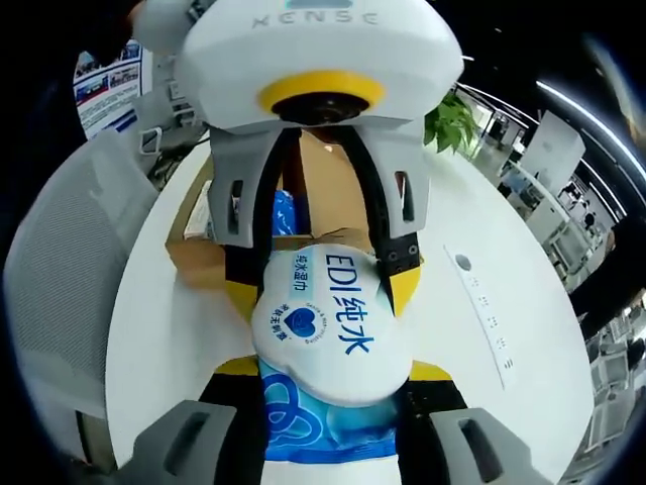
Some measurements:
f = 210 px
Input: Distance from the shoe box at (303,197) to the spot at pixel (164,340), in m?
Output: Just about 0.250 m.
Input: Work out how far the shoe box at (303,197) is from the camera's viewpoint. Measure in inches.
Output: Depth: 10.1 in.
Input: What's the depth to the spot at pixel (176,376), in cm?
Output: I'd estimate 16.1 cm.
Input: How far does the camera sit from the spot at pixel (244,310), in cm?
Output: I'd say 12.0 cm.
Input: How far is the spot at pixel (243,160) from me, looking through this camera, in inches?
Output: Approximately 3.2 in.
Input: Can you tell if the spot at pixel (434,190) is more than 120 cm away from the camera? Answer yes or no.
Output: No
